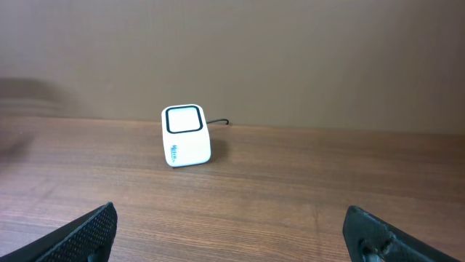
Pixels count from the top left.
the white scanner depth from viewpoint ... 18.2 inches
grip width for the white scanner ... 3.5 inches
